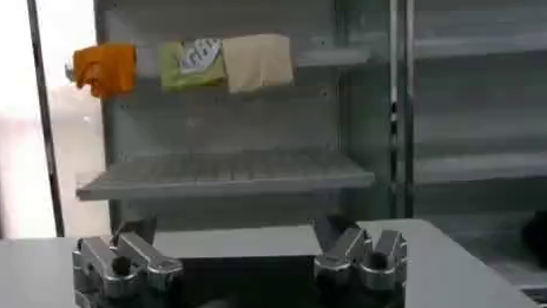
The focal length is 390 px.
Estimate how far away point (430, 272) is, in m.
0.470
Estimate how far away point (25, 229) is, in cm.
187.1
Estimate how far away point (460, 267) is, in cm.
47.5
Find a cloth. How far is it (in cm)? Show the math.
Pixel: (255, 53)
Opposite edges: (226, 66), (290, 59)
Span in pixels = sqrt((290 - 226)^2 + (66 - 59)^2) = 64 px
Actual span: about 18.4 cm
Depth = focal length * actual span / span in pixels = 390 * 18.4 / 64 = 112.1 cm
